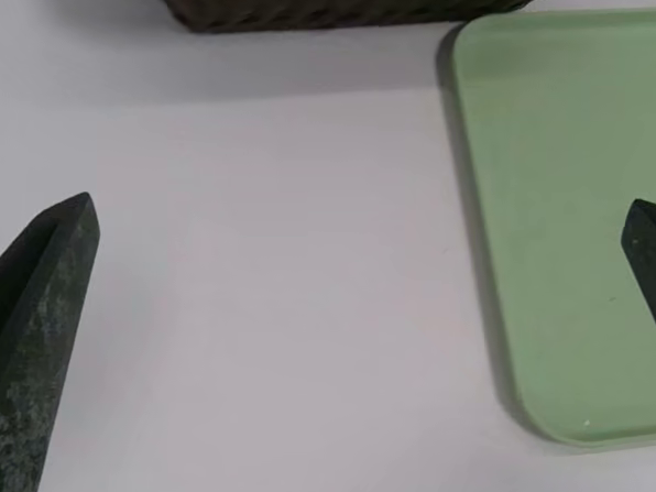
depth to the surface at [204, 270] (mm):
396
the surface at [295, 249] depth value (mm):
404
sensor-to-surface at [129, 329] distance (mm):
380
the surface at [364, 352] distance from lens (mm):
384
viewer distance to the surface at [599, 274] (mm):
407
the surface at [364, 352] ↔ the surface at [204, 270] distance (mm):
100
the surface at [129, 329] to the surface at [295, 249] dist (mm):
101
